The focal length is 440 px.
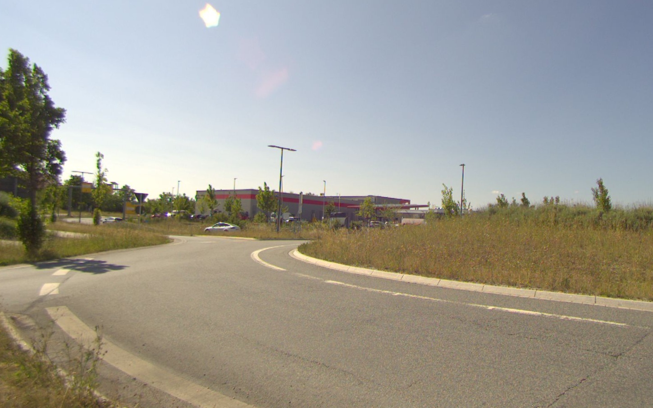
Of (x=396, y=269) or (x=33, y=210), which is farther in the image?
(x=33, y=210)

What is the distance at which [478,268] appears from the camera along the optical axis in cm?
1014

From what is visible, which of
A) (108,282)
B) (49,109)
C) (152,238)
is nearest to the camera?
(108,282)

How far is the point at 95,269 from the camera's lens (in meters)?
10.8

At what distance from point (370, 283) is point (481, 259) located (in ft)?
12.0

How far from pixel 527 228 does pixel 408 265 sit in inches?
236

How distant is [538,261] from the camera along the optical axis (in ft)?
33.9

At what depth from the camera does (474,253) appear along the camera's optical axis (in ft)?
39.4

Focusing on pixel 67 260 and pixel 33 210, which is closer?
pixel 67 260

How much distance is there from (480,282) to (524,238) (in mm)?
4914

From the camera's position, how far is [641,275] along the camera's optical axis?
925 centimetres

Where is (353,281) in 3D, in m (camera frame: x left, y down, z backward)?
(-0.59, 1.55, -9.15)

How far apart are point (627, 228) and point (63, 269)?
1476 centimetres

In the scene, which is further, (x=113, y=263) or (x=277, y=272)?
(x=113, y=263)

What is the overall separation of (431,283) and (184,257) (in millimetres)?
7797

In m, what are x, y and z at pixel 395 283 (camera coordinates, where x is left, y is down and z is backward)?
(-1.44, 1.58, -9.12)

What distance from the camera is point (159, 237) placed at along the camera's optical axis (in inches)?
922

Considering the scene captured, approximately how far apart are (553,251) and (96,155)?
36.1 m

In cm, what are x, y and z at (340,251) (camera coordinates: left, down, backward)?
(-43, 138, -1342)

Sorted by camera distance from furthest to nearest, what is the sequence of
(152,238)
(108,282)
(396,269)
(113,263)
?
1. (152,238)
2. (113,263)
3. (396,269)
4. (108,282)

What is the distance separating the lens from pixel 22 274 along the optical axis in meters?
9.93

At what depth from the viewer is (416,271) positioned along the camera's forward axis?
10197 millimetres

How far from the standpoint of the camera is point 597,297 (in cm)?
737
